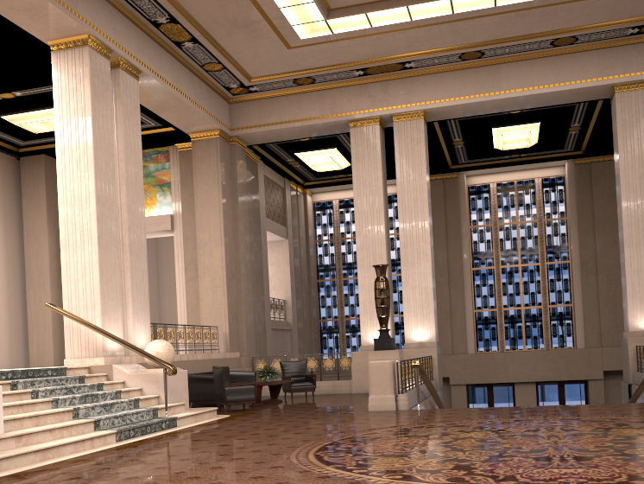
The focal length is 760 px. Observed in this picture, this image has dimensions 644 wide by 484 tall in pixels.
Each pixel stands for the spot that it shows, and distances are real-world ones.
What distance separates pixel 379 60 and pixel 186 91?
4.27 meters

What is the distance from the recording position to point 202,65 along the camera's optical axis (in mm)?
16776

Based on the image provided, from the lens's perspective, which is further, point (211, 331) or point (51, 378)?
point (211, 331)

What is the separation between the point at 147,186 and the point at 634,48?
38.0ft

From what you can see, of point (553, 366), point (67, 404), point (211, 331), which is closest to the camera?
point (67, 404)

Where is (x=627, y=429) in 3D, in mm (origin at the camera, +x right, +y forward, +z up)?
(3290, 8121, -2020)

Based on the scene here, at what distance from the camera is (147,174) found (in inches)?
770

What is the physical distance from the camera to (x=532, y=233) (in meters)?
24.2

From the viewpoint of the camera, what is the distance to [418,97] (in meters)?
17.9

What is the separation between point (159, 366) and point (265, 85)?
8.40 metres

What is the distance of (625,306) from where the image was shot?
1667 cm

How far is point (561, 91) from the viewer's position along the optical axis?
1718 centimetres

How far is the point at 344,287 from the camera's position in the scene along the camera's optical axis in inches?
1001

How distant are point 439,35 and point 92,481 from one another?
12584 millimetres

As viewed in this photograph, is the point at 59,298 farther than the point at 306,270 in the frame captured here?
No

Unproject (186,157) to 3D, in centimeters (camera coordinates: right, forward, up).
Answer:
(-340, 1928, 207)

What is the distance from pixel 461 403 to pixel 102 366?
13898mm

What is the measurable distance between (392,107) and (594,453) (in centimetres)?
1243

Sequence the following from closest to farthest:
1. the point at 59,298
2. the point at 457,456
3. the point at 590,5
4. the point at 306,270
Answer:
the point at 457,456 → the point at 590,5 → the point at 59,298 → the point at 306,270

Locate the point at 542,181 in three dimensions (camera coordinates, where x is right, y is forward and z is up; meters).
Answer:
(6.84, 24.33, 1.84)

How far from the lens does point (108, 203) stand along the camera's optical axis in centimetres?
1286

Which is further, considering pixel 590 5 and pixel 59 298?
pixel 59 298

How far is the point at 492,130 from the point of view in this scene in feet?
66.4
